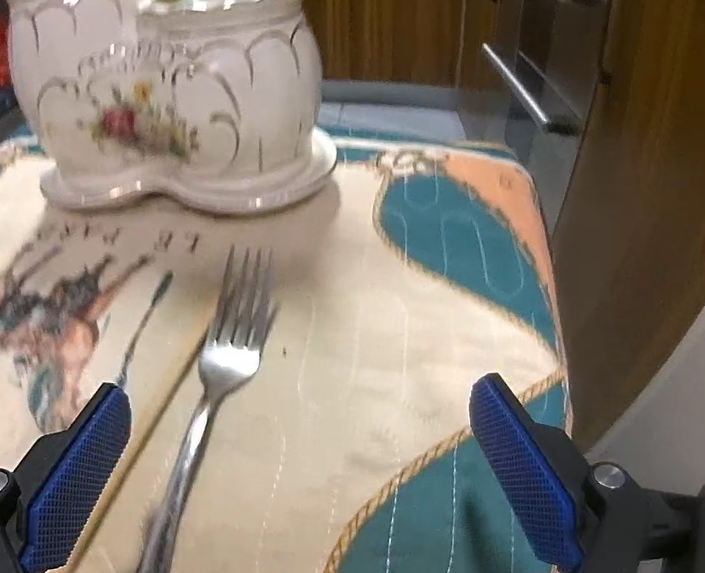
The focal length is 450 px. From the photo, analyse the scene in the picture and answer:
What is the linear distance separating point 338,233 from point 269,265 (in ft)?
0.13

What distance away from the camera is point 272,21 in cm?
16.7

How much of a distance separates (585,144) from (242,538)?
2.107 ft

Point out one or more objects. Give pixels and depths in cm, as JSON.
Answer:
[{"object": "printed cloth", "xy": [375, 334], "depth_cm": 18.1}, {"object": "thin pale stick", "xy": [162, 405], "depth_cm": 15.2}, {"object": "fork", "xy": [229, 366], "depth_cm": 16.7}, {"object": "ceramic holder", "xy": [170, 86], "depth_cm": 17.0}]

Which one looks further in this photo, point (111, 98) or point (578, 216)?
point (578, 216)

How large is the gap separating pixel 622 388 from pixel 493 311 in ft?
1.24

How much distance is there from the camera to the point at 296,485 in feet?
0.44

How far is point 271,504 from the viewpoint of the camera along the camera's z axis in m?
0.13

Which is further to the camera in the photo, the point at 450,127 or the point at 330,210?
the point at 450,127

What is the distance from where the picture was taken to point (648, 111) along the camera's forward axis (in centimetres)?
39.2

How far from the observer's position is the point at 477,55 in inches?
47.76

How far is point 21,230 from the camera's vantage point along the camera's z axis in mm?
225

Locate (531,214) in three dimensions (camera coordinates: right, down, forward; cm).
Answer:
(10.7, -4.1, 25.1)

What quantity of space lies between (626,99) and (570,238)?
0.24 meters

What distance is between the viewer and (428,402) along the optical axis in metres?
0.16

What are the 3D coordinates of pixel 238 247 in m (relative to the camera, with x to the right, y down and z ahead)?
(-0.056, -0.019, 0.219)

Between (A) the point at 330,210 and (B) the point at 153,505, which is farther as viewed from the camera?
(A) the point at 330,210

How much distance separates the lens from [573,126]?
0.60 metres
